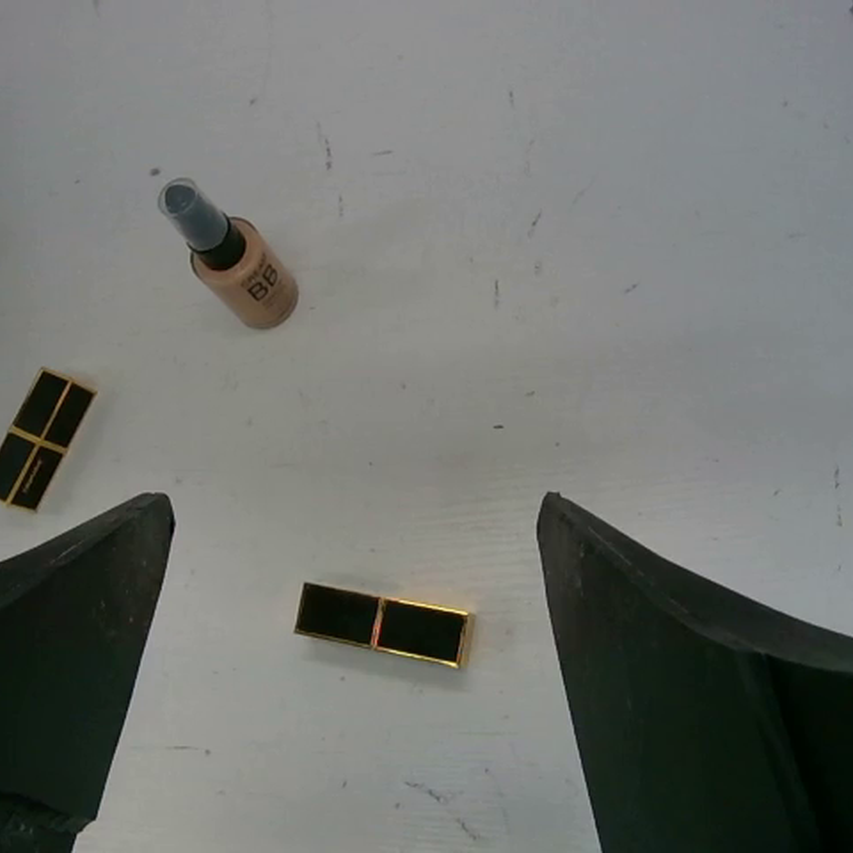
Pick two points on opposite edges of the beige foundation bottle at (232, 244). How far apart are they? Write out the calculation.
Real size ≈ 3.4 cm
Endpoints: (199, 278), (251, 226)
Apparent size = √((251 − 199)² + (278 − 226)²) = 74 px
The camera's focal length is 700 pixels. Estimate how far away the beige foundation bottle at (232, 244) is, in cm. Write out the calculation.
Distance = focal length × real size ÷ apparent size = 700 × 3.4 ÷ 74 = 32.2 cm
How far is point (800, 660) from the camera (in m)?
0.07
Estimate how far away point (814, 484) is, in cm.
28.6
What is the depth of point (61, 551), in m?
0.11
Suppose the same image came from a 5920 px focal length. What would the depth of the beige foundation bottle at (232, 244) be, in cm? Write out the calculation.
Distance = focal length × real size ÷ apparent size = 5920 × 3.4 ÷ 74 = 272.0 cm
